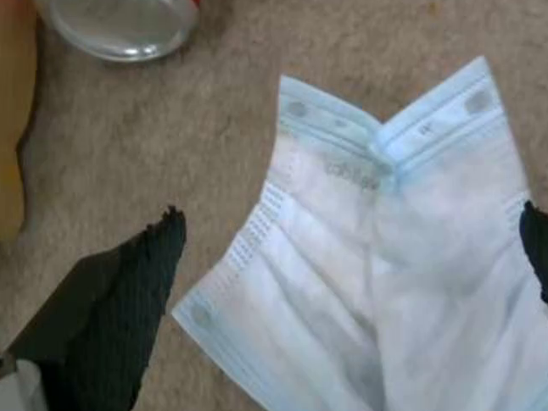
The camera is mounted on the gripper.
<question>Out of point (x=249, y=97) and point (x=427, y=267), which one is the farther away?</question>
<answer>point (x=249, y=97)</answer>
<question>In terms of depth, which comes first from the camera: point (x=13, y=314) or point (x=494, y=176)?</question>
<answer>point (x=494, y=176)</answer>
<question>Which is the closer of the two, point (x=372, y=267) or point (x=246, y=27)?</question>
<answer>point (x=372, y=267)</answer>
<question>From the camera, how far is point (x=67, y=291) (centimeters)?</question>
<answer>8.9</answer>
